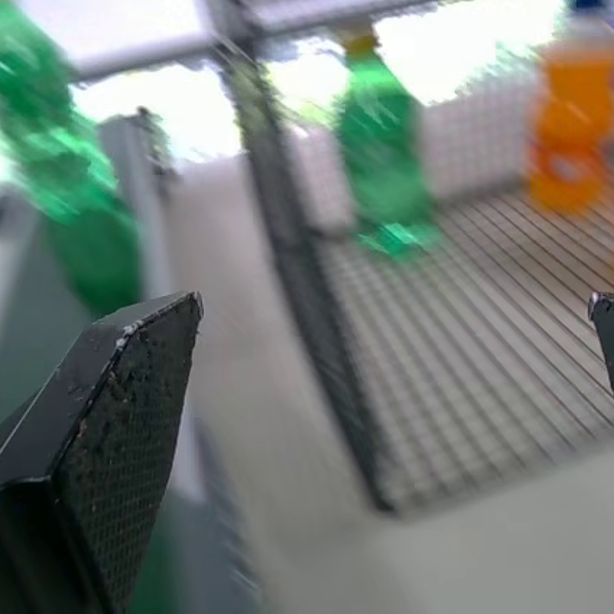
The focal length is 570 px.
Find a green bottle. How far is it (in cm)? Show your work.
Pixel: (16, 65)
Opposite edges: (8, 154), (84, 118)
Size in the image = √((84 - 8)² + (154 - 118)²) = 84 px
Actual size ≈ 4.6 cm
Distance = focal length × actual size / size in the image = 570 × 4.6 / 84 = 31.2 cm
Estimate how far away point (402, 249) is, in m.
0.432
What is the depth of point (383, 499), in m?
0.254
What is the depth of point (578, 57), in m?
0.377
